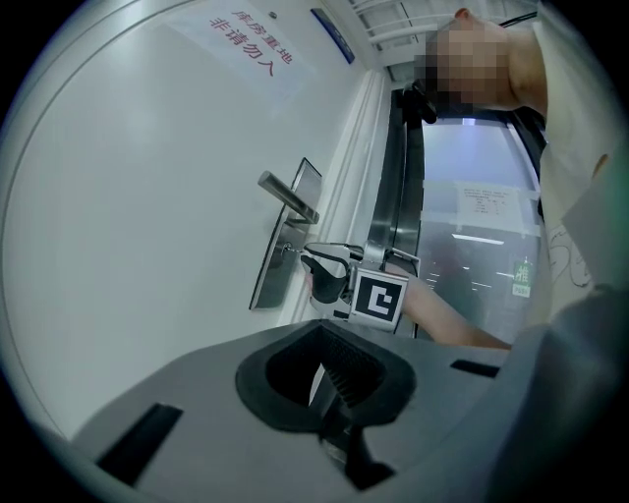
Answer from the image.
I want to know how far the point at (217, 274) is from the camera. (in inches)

8

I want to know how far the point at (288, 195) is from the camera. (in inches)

8

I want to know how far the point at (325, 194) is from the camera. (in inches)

14

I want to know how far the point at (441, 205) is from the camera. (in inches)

21

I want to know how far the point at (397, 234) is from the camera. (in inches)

25

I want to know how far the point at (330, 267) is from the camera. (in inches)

14

